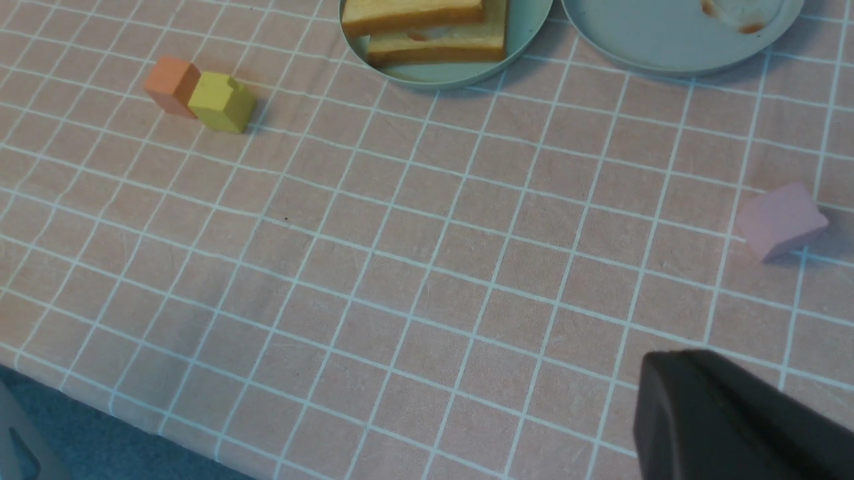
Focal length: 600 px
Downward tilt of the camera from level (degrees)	64
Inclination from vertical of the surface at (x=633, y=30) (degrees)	87
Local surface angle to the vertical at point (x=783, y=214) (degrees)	90
